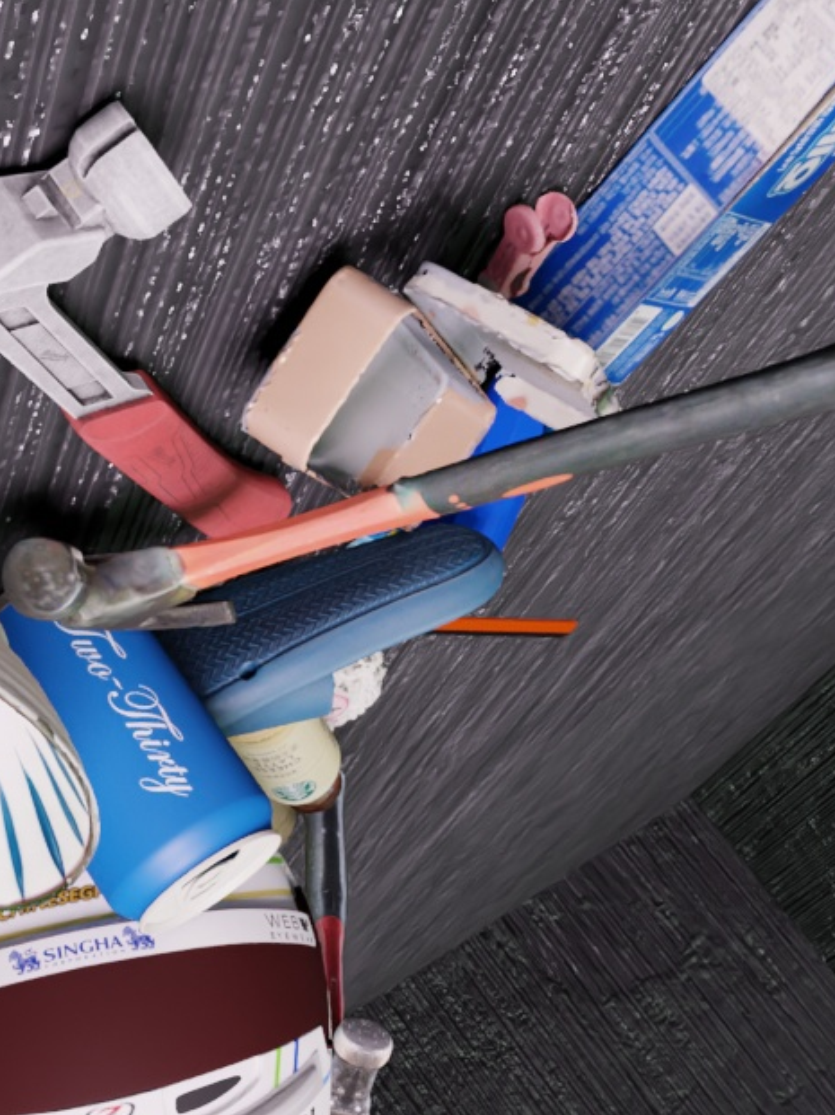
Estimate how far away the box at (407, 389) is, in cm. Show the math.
Opposite edges: (242, 430), (561, 329)
Actual span ≈ 13.8 cm
Span in pixels = sqrt((561 - 242)^2 + (430 - 329)^2) = 335 px
Focal length ≈ 1650 px
Distance from the camera = focal length * actual span / span in pixels = 1650 * 13.8 / 335 = 68.0 cm
